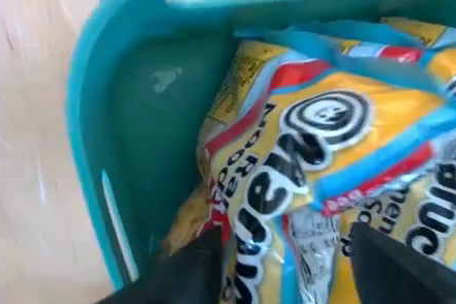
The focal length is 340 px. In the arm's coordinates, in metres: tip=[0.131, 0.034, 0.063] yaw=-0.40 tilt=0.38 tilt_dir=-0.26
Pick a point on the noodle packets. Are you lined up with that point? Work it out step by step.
Noodle packets: at (358, 155)
Going straight down, the gripper lands at: (217, 176)
Offset right in the image ≈ 0.011 m
Offset up in the image ≈ 0.032 m
Image right, in the arm's axes = (cos(yaw), sin(yaw)) = (cos(-0.40), sin(-0.40)) = (0.921, -0.389)
Image up, in the arm's axes = (-sin(yaw), cos(yaw)) = (0.389, 0.921)
Move = offset right × image right + offset up × image up = 0.011 × (0.921, -0.389) + 0.032 × (0.389, 0.921) = (0.023, 0.025) m
New position = tip + move = (0.131, 0.034) + (0.023, 0.025) = (0.154, 0.059) m
Length of the move = √(0.023² + 0.025²) = 0.034 m
Lined up (within 0.02 m)? 0.034 ≥ 0.02, so no
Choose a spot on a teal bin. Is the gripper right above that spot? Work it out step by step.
Teal bin: at (121, 135)
Going straight down, the gripper lands at: (217, 176)
Offset right in the image ≈ -0.047 m
Offset up in the image ≈ 0.025 m
Image right, in the arm's axes = (cos(yaw), sin(yaw)) = (cos(-0.40), sin(-0.40)) = (0.921, -0.389)
Image up, in the arm's axes = (-sin(yaw), cos(yaw)) = (0.389, 0.921)
Move = offset right × image right + offset up × image up = -0.047 × (0.921, -0.389) + 0.025 × (0.389, 0.921) = (-0.034, 0.041) m
New position = tip + move = (0.131, 0.034) + (-0.034, 0.041) = (0.097, 0.075) m
Length of the move = √((-0.034)² + 0.041²) = 0.053 m
Lined up (within 0.02 m)? 0.053 ≥ 0.02, so no
